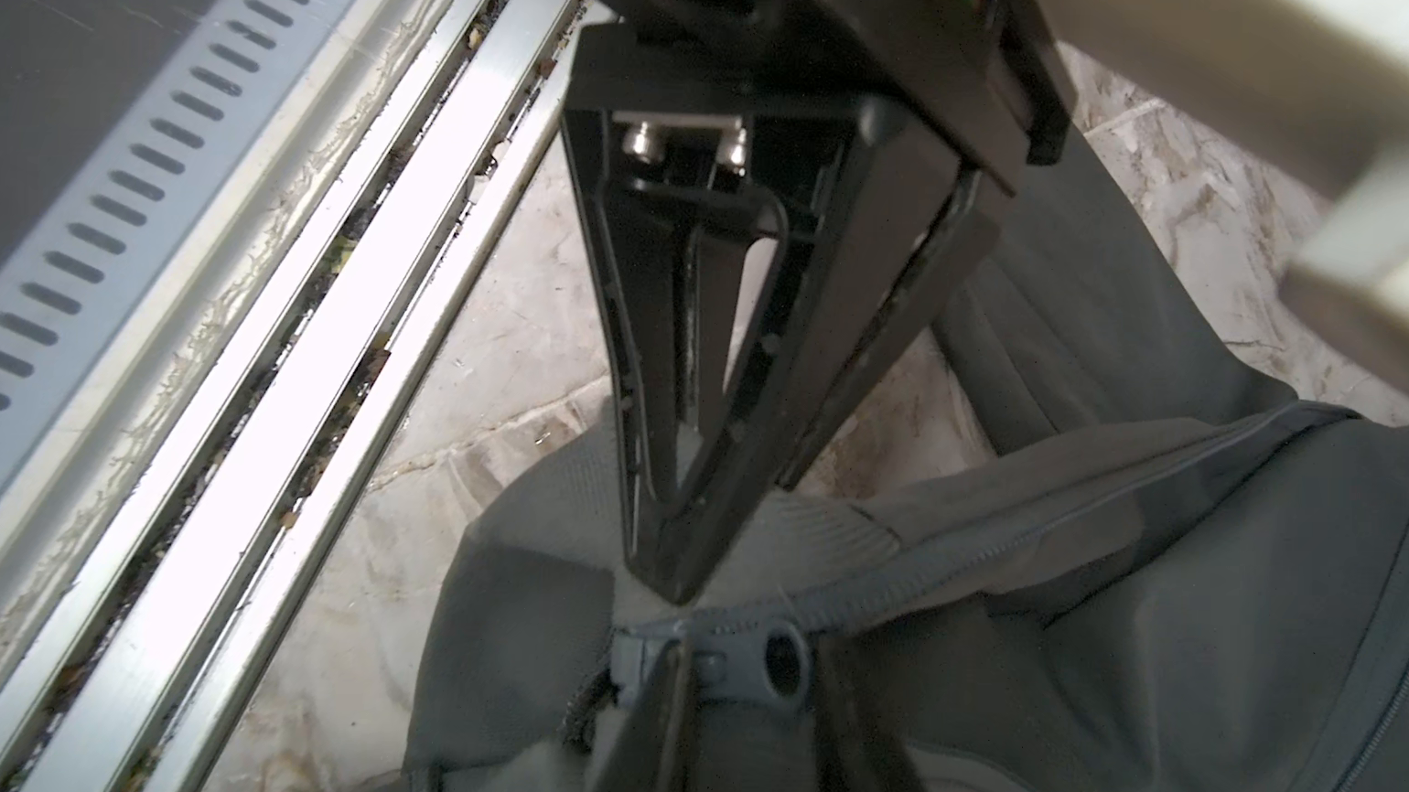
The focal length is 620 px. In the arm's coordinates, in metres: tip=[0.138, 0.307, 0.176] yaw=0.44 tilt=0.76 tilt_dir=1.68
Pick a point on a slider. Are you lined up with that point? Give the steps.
Slider: at (777, 668)
Going straight down, the gripper lands at: (750, 669)
Gap right in the picture ≈ 0.004 m
Gap up in the picture ≈ 0.001 m
Picture right, in the arm's axes = (cos(yaw), sin(yaw)) = (cos(0.44), sin(0.44)) = (0.905, 0.426)
Picture up, in the arm's axes = (-sin(yaw), cos(yaw)) = (-0.426, 0.905)
Move = gap right × picture right + gap up × picture up = 0.004 × (0.905, 0.426) + 0.001 × (-0.426, 0.905) = (0.003, 0.003) m
Target = tip + move = (0.138, 0.307) + (0.003, 0.003) = (0.141, 0.310) m
Distance to move = √(0.003² + 0.003²) = 0.004 m
Lined up (within 0.02 m)? 0.004 < 0.02, so yes
